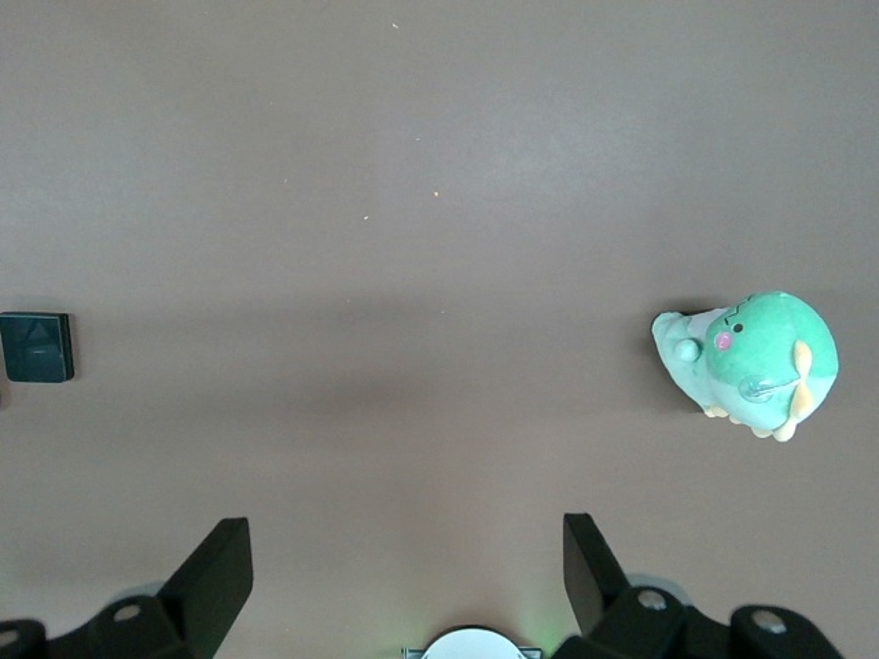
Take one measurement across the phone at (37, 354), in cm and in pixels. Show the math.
Real size ≈ 8.6 cm
Edge pixels: (37, 313), (37, 382)
Apparent size = 382 - 313 = 69 px
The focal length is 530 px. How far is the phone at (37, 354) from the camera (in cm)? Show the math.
Distance from the camera = focal length × real size / apparent size = 530 × 8.6 / 69 = 66.1 cm
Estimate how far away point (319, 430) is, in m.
0.662
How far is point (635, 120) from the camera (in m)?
0.571
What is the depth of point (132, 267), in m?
0.626
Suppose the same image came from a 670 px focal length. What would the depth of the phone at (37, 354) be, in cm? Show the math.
Distance from the camera = focal length × real size / apparent size = 670 × 8.6 / 69 = 83.5 cm
